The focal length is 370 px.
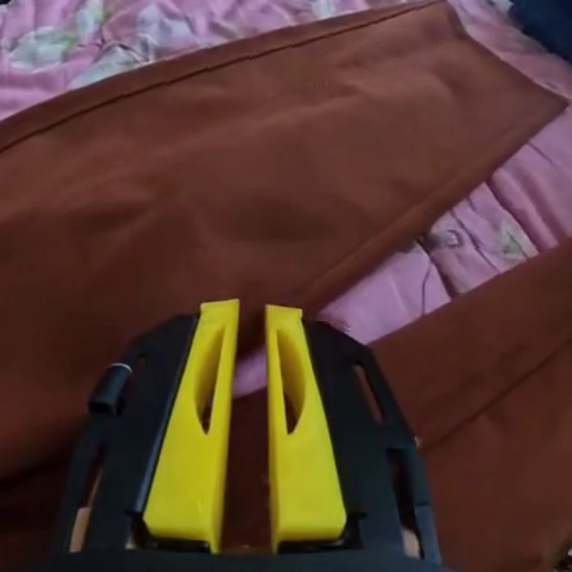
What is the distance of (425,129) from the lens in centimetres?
28.2

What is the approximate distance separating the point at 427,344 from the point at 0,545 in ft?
0.881

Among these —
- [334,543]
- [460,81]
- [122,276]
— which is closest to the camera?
[334,543]

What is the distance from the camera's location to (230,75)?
299 millimetres

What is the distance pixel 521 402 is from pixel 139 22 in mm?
491

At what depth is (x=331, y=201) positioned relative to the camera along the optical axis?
233 mm

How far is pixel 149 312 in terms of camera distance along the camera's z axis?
18.8cm

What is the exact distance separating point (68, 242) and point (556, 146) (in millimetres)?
458

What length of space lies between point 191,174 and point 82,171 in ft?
0.262

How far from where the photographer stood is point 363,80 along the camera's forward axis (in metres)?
0.312

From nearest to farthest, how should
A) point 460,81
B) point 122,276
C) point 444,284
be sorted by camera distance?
1. point 122,276
2. point 444,284
3. point 460,81

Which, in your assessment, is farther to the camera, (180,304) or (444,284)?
(444,284)

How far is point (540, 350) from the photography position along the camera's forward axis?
0.221 m

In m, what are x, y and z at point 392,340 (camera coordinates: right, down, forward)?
(0.062, 0.031, 0.209)

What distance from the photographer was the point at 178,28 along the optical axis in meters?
0.335

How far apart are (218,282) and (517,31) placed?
2.044 feet

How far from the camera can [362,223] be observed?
0.235 m

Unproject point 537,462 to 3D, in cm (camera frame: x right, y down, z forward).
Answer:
(16.3, 10.9, 18.8)

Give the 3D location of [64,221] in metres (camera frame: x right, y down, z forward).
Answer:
(-0.134, -0.041, 0.197)

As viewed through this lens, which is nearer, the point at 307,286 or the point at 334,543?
the point at 334,543

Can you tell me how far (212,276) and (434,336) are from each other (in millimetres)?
135

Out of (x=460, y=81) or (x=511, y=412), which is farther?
(x=460, y=81)

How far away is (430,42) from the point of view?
0.356m
